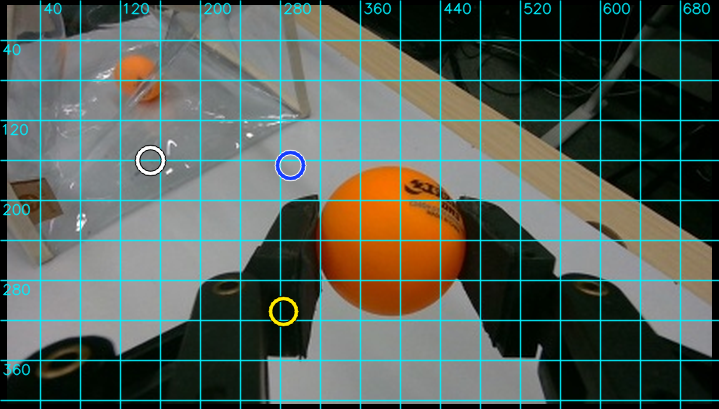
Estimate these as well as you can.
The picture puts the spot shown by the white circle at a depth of 31.4 centimetres.
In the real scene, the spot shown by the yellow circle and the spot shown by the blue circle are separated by 26.4 centimetres, point to point.
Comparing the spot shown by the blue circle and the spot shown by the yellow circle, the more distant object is the spot shown by the blue circle.
